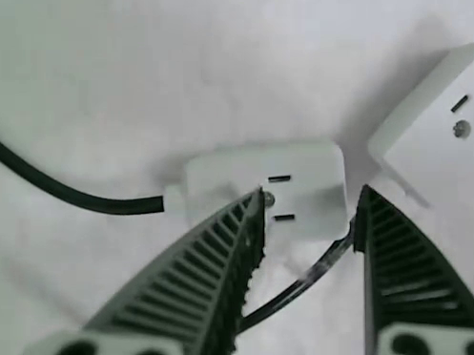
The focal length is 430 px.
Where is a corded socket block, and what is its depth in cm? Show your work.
Location: (299, 174)
Edge pixels: (165, 190), (345, 190)
Apparent size = 345 - 165 = 180 px
Real size ≈ 5.5 cm
Depth = focal length * real size / apparent size = 430 * 5.5 / 180 = 13.1 cm
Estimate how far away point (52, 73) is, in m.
0.14
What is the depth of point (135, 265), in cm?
14.5
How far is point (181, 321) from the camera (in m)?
0.08
